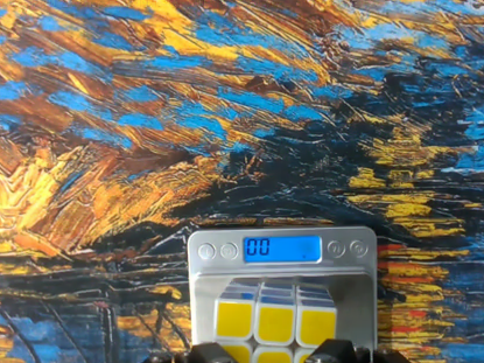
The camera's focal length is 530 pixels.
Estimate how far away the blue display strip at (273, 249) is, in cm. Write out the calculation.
Real size ≈ 4.3 cm
Endpoints: (244, 249), (321, 249)
Size in the image = 321 - 244 = 77 px
Depth = focal length * real size / size in the image = 530 * 4.3 / 77 = 29.6 cm
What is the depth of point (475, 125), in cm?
29.1
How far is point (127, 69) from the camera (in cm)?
28.9
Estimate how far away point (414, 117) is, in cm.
29.1
